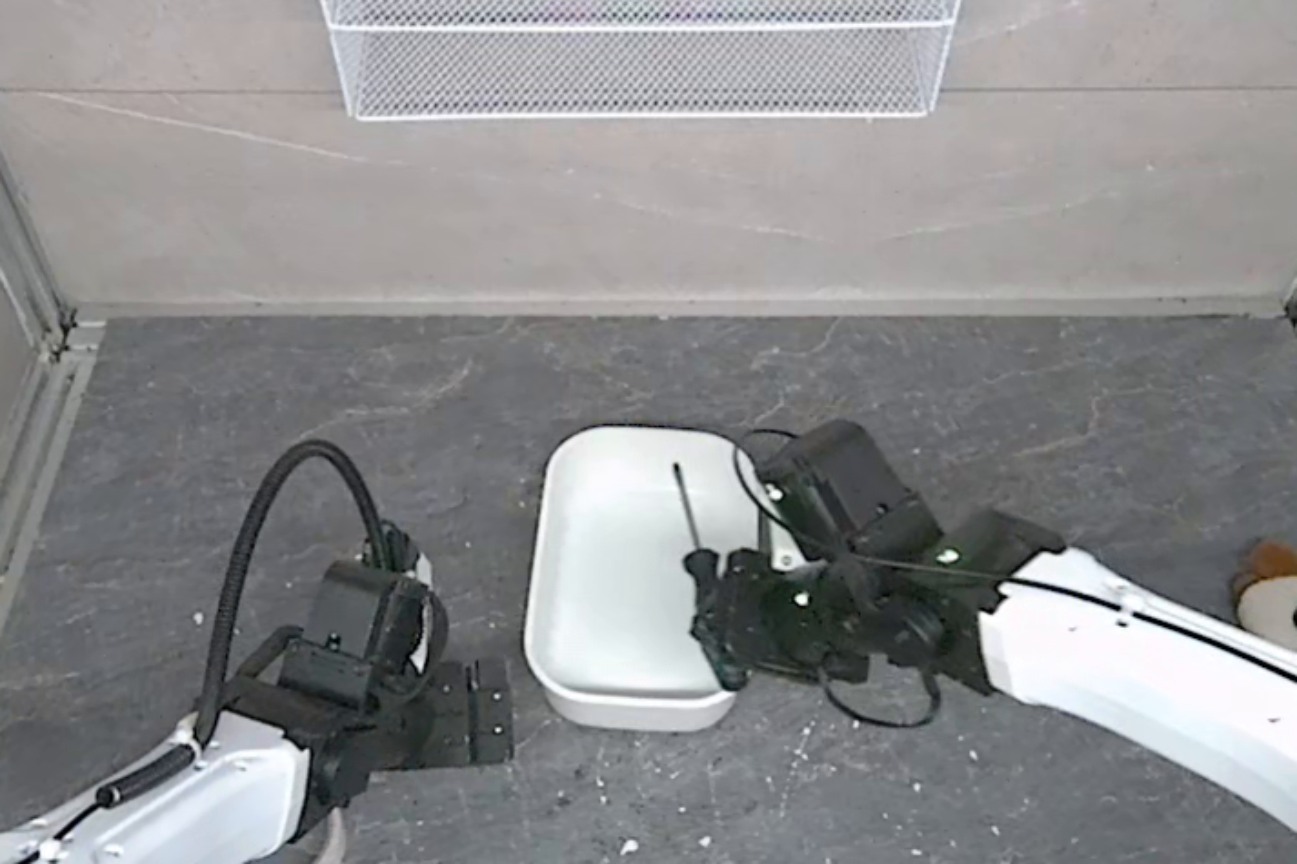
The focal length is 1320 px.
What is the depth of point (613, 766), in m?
0.94
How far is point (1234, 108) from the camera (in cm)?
110.6
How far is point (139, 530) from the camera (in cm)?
107.7
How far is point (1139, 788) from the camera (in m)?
0.94
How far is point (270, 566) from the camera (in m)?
1.06
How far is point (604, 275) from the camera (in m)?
1.23
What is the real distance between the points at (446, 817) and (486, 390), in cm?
39.7
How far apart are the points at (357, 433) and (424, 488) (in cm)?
8.6
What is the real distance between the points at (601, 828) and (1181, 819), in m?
0.41
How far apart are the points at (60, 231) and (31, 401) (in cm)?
16.4
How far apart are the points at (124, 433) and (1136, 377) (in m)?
0.89
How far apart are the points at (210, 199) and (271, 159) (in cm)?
8.2
